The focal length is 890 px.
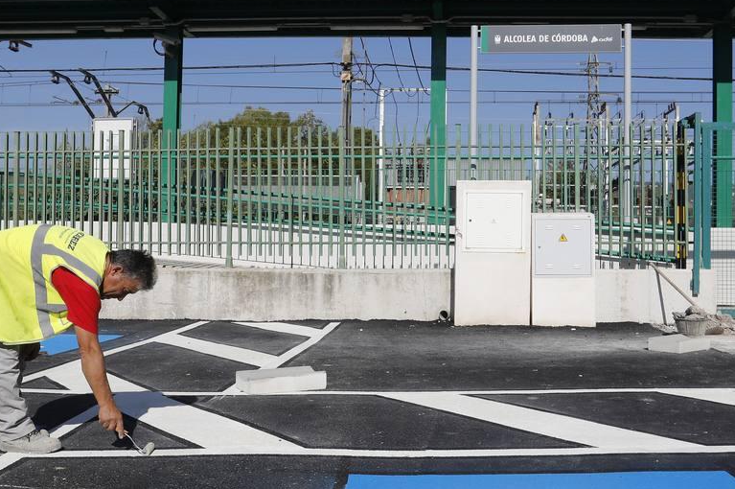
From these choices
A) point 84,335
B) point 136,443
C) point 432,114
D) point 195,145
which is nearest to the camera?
point 84,335

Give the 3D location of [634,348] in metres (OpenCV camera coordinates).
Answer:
(3.15, 1.23, 10.44)

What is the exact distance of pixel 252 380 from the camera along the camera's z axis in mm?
7702

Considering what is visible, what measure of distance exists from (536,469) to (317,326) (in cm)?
802

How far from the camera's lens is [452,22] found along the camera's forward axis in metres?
18.2

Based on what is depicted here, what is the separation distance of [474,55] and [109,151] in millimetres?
6337

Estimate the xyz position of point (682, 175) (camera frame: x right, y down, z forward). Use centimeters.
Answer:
(460, -99, 1303)

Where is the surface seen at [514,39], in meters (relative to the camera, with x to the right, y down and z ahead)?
(2.60, -3.61, 16.01)

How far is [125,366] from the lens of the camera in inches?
363

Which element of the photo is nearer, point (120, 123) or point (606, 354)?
point (606, 354)

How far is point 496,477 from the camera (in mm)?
4847

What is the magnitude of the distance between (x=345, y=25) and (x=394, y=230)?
7.44 m

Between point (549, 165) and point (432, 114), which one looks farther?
point (432, 114)

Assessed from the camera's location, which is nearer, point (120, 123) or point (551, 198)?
point (551, 198)

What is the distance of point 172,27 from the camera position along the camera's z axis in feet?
61.2

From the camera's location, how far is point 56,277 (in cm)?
494

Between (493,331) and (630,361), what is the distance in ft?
10.1

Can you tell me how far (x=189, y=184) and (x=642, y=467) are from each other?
33.4ft

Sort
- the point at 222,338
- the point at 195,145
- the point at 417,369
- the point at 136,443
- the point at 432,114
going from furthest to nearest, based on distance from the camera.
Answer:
the point at 432,114
the point at 195,145
the point at 222,338
the point at 417,369
the point at 136,443

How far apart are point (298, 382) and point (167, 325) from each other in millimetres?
5973

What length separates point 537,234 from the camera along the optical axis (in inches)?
494

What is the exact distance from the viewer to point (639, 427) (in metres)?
6.11

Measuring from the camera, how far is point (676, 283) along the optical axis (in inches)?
504
